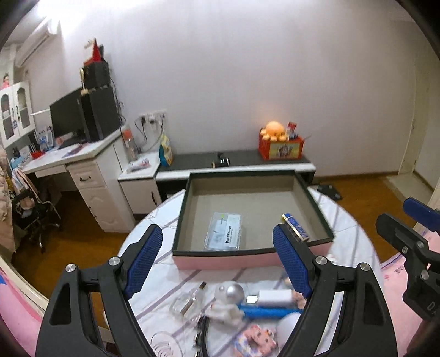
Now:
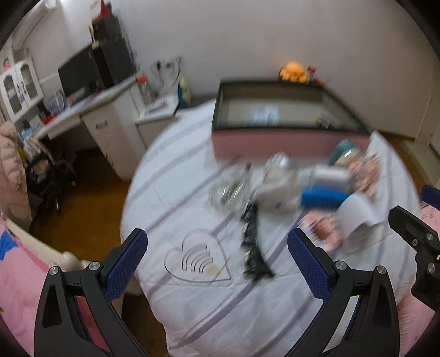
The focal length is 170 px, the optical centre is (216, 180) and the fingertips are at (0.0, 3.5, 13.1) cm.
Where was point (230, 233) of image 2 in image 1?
[186, 336]
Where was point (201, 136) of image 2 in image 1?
[167, 243]
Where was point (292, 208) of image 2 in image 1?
[233, 325]
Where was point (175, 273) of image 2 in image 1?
out of view
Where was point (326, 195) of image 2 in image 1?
[267, 312]
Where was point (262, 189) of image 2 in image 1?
[209, 314]
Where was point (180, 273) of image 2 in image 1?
out of view
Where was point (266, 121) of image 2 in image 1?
[226, 235]
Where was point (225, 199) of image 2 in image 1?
[183, 312]
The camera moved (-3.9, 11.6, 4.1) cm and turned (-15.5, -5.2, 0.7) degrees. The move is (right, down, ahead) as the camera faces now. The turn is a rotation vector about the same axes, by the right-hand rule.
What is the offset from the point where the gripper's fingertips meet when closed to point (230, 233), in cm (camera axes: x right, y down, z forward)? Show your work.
Same point in image 1: (186, 336)
Lens distortion: too large to triangulate
Depth by eye ~ 17.8 cm
Right of the camera ~ 1.6 cm
Down from the camera ~ 5.7 cm
From the fingertips = (right, down, depth) - fingertips = (1.6, 5.7, 17.8) - (0.0, 3.5, 13.1) = (1.6, 2.2, 4.7) cm
Between the fingers? no
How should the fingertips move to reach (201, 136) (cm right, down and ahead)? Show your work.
Same point in image 1: (167, 243)
Lens distortion: too large to triangulate
Depth by eye ~ 30.8 cm
Right of the camera ~ -2.8 cm
Down from the camera ~ -8.3 cm
From the fingertips = (right, down, depth) - fingertips = (-2.8, -8.3, 30.8) - (0.0, 3.5, 13.1) = (-2.8, -11.8, 17.7) cm
Between the fingers? no
